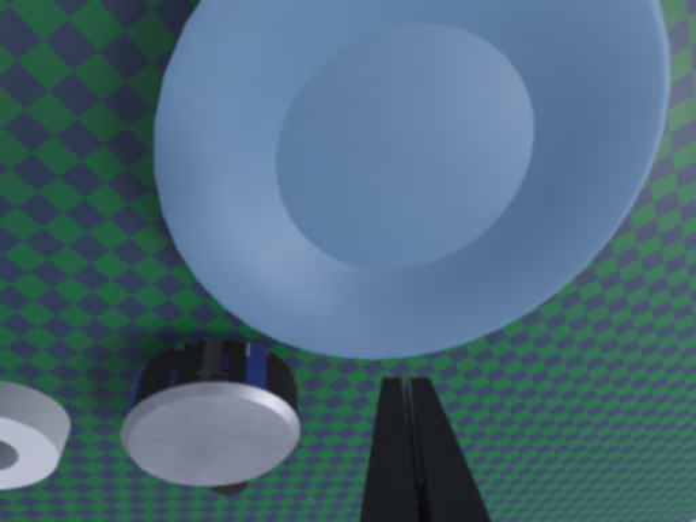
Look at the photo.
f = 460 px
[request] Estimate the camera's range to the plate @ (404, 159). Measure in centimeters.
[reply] Around 18.2 cm.
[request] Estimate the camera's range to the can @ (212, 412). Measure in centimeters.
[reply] Around 21.1 cm.
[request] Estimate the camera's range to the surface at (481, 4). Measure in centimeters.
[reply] Around 14.9 cm.
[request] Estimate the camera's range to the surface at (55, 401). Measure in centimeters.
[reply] Around 24.2 cm.
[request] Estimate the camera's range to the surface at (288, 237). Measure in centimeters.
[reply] Around 19.4 cm.
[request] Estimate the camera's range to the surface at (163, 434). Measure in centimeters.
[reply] Around 21.5 cm.
